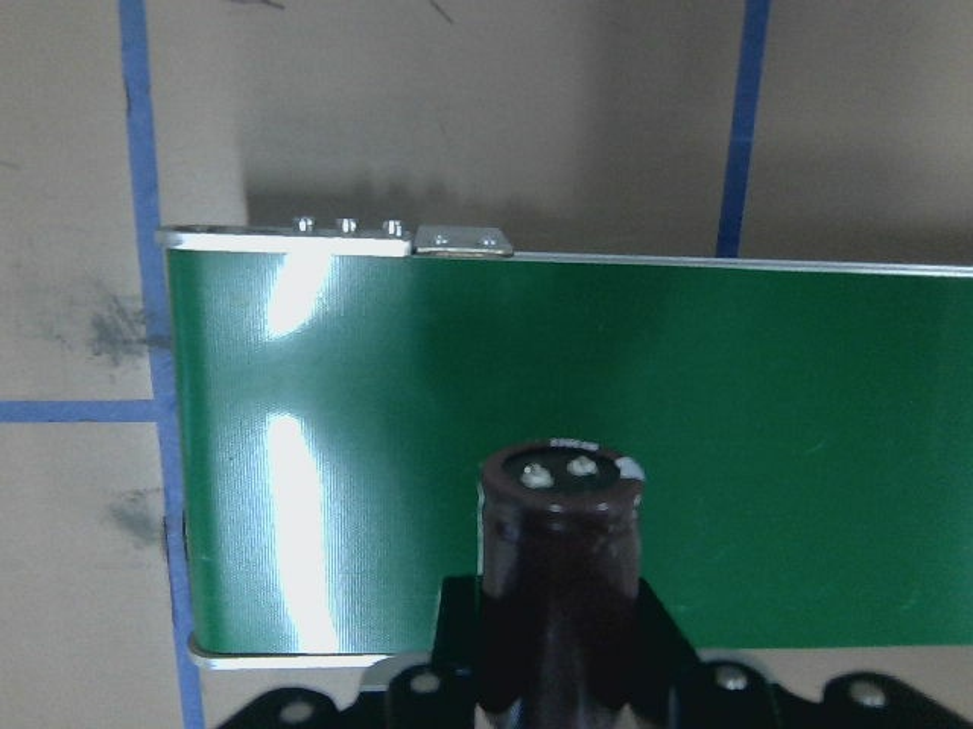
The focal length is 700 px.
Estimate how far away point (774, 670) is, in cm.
36.9
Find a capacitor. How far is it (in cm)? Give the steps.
Position in the image: (558, 500)
Edges: (483, 582), (638, 586)
Span in the image = √((638 − 483)² + (586 − 582)²) = 155 px
True span ≈ 3.0 cm
Depth = focal length × true span / span in the image = 700 × 3.0 / 155 = 13.5 cm
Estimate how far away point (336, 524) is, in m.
0.254
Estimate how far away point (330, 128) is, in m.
0.287
